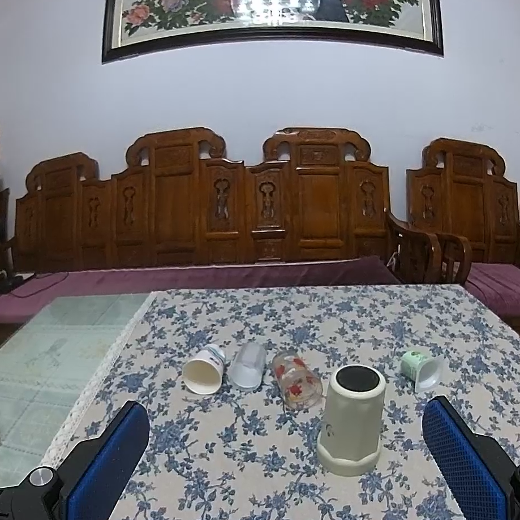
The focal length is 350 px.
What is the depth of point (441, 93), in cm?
145.8
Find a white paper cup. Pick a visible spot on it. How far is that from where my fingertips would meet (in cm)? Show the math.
Where the fingertips would meet: at (286, 395), depth ~ 13.1 cm
White paper cup: at (203, 370), depth ~ 57.9 cm
Forward = object depth - fingertip depth = 57.9 - 13.1 = 44.8 cm
Right of the fingertips ~ -14.2 cm
Down from the fingertips ~ 7.8 cm
Straight-line distance = sqrt(forward**2 + right**2 + down**2) = sqrt(44.8**2 + (-14.2)**2 + 7.8**2) = 47.6 cm
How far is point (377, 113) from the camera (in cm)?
151.5
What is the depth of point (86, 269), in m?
1.652
